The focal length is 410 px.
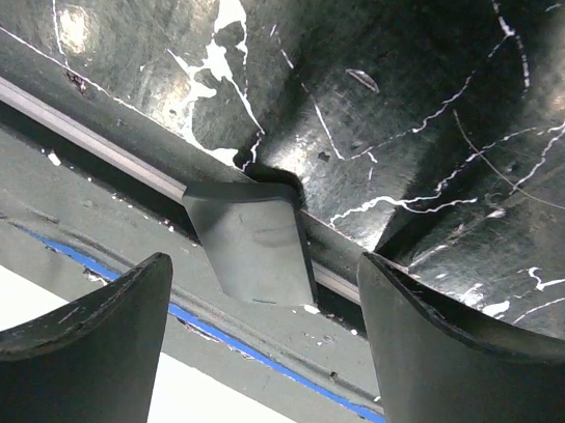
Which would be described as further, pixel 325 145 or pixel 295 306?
pixel 295 306

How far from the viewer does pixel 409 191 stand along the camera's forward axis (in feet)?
0.36

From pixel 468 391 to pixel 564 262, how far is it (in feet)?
0.21

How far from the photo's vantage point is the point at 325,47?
0.09m

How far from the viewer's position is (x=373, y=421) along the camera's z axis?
0.22m

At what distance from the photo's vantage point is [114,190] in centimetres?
15.2

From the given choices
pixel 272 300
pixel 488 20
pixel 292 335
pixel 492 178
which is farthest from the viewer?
pixel 292 335

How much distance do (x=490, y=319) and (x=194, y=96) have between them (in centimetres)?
9.1

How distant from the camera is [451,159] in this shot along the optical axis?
0.10 m

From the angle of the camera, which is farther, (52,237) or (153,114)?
(52,237)

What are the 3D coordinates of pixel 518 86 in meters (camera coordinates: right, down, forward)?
(0.049, -0.026, 0.084)

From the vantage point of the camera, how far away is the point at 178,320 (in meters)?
0.20

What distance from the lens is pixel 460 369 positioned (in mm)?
71

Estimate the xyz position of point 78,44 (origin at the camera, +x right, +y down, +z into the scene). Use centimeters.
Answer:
(-5.6, -4.6, 11.0)

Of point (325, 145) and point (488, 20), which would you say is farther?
point (325, 145)

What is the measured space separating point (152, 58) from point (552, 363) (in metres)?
0.11

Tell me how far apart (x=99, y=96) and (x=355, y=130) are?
0.261 feet

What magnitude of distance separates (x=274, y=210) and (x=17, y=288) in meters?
0.21

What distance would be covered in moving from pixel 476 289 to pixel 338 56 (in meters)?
0.09

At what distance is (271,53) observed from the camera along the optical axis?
9.6cm

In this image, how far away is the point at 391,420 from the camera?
0.11 meters

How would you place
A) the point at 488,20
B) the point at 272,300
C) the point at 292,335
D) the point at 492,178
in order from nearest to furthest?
the point at 488,20
the point at 492,178
the point at 272,300
the point at 292,335

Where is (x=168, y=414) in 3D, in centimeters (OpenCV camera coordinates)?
(-10.0, 17.9, 35.2)
